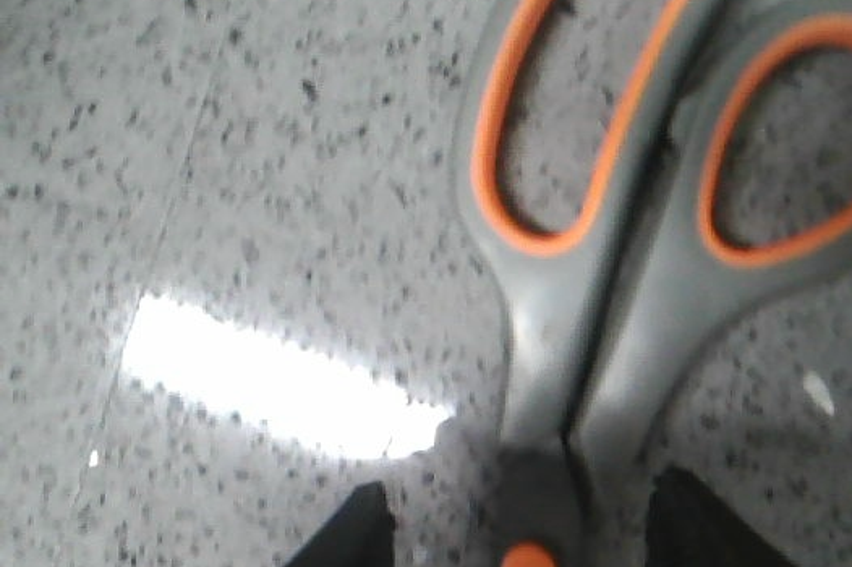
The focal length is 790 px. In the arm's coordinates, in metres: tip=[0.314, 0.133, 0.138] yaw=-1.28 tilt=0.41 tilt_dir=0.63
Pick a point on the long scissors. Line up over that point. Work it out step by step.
Long scissors: at (592, 378)
Spot straight below the gripper: (546, 505)
Gap right in the picture ≈ 0.009 m
Gap up in the picture ≈ 0.022 m
Picture right, in the arm's axes = (cos(yaw), sin(yaw)) = (cos(-1.28), sin(-1.28)) = (0.287, -0.958)
Picture up, in the arm's axes = (-sin(yaw), cos(yaw)) = (0.958, 0.287)
Move = gap right × picture right + gap up × picture up = 0.009 × (0.287, -0.958) + 0.022 × (0.958, 0.287) = (0.024, -0.002) m
New position = tip + move = (0.314, 0.133) + (0.024, -0.002) = (0.338, 0.131) m
Length of the move = √(0.024² + (-0.002)²) = 0.024 m
Lined up before moving (within 0.02 m)? 0.024 ≥ 0.02, so no
